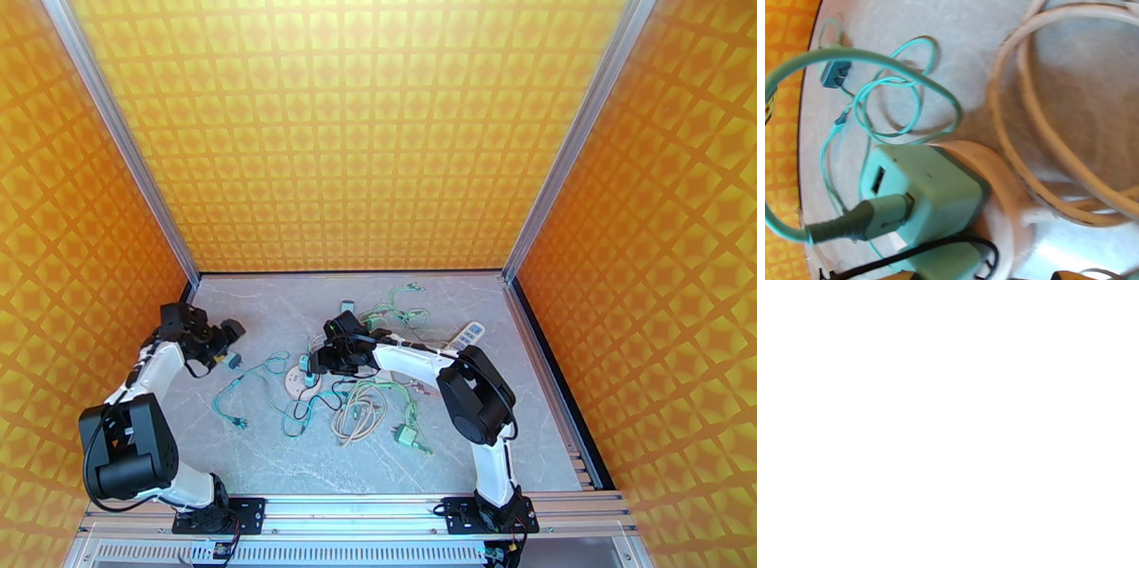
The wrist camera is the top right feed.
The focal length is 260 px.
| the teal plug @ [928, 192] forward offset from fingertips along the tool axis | 1.3 centimetres |
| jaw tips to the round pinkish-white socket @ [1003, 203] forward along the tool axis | 3.2 centimetres |
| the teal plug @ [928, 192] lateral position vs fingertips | 2.2 centimetres to the left |
